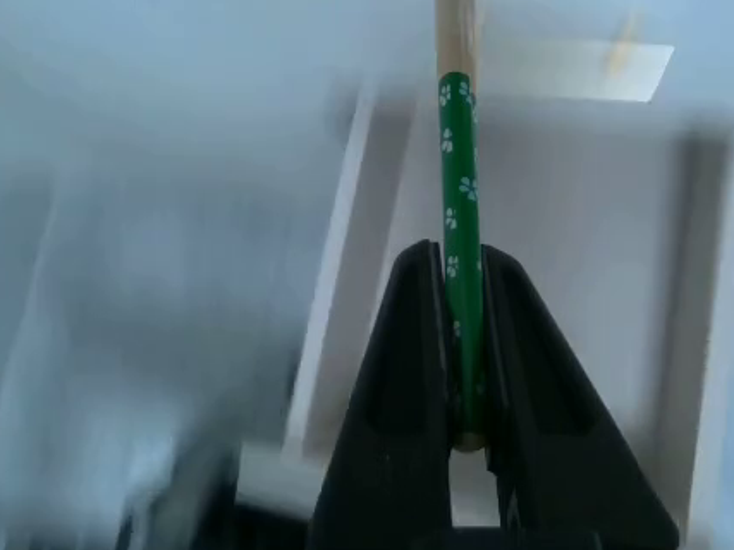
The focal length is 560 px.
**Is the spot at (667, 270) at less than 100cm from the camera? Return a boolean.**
true

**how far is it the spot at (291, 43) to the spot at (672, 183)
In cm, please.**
45.1

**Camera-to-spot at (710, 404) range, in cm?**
43.1

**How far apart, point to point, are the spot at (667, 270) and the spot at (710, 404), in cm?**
19.8

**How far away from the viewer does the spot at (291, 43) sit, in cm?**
37.3

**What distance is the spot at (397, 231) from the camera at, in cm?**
63.1

